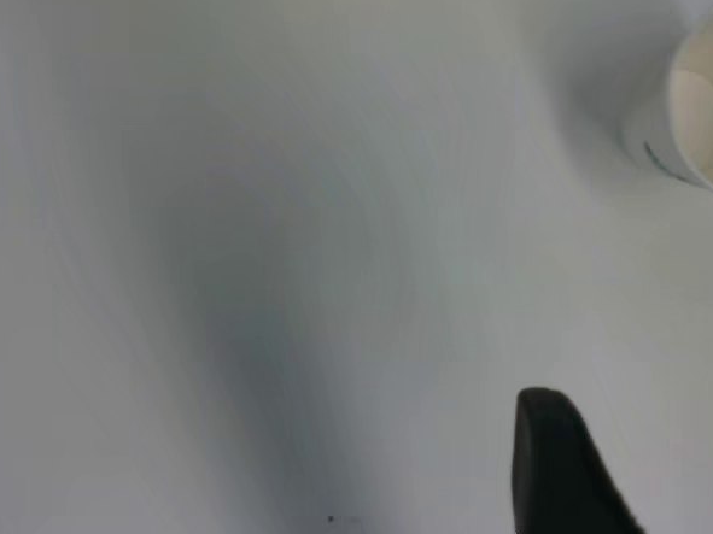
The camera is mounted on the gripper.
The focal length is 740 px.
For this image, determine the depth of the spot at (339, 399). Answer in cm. 45.7
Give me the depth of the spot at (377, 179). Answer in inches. 17.4
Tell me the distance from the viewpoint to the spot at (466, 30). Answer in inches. 17.0
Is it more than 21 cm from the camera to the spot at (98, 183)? yes
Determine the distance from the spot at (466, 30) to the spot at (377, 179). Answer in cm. 10.0
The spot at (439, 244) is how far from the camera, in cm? 44.5
